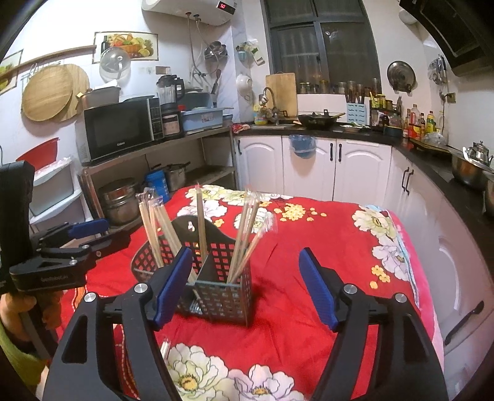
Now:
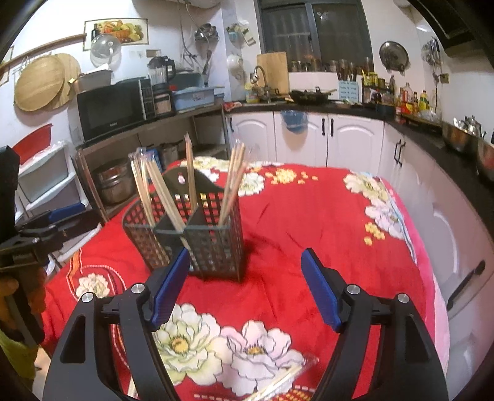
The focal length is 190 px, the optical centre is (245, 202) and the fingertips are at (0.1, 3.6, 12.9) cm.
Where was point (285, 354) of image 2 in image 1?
[288, 394]
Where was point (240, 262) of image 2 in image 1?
[248, 309]
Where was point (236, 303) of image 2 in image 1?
[244, 348]
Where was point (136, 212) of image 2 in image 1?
[144, 255]
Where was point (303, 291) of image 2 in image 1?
[308, 338]
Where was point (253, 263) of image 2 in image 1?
[261, 310]
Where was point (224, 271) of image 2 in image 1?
[232, 317]
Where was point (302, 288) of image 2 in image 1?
[307, 335]
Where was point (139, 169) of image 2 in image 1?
[146, 211]
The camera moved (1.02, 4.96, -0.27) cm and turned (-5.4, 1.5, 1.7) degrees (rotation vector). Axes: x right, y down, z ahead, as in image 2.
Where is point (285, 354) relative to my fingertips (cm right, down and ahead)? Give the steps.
Same point in image 1: (288, 394)
Lens distortion: too large to triangulate
Depth by eye ≈ 16.7 cm
Right of the camera ≈ 4.7 cm
Down from the camera ≈ 17.9 cm
Offset = (right, down, depth) − fingertips = (4.7, 17.9, 16.7) − (0.1, 3.6, 12.9) = (4.6, 14.3, 3.8) cm
Would the fingertips close on that exact spot? no
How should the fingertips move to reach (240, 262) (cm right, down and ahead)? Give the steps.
Same point in image 1: (248, 309)
Lens distortion: too large to triangulate
Depth by eye ≈ 28.2 cm
Right of the camera ≈ -0.8 cm
Down from the camera ≈ 9.2 cm
Offset = (right, down, depth) − fingertips = (-0.8, 9.2, 28.2) − (0.1, 3.6, 12.9) = (-0.9, 5.6, 15.3) cm
Would the fingertips close on that exact spot? no
